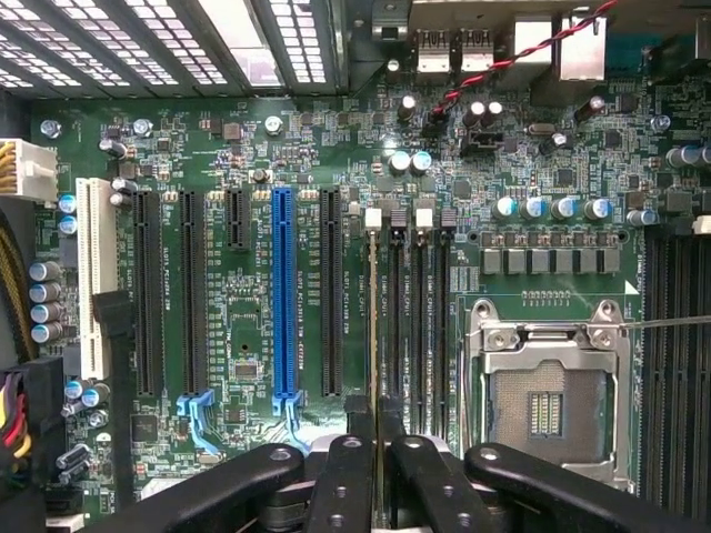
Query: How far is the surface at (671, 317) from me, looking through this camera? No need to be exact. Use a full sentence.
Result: The distance between the lens and the surface at (671, 317) is 19 cm.
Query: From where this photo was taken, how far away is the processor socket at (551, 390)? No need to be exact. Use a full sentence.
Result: The scene depth at the processor socket at (551, 390) is 19 cm.
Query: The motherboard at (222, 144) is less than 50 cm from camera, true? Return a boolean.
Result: true
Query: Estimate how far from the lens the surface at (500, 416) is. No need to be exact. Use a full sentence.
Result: By my estimate, the surface at (500, 416) is 20 cm from the camera.
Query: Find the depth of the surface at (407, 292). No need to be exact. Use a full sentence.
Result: Seen from the camera, the surface at (407, 292) lies at a depth of 20 cm.
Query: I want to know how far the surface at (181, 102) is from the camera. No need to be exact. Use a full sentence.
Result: Measured from the camera, the surface at (181, 102) is 20 cm away.
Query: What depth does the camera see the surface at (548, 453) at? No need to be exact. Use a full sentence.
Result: The image puts the surface at (548, 453) at a depth of 20 cm.
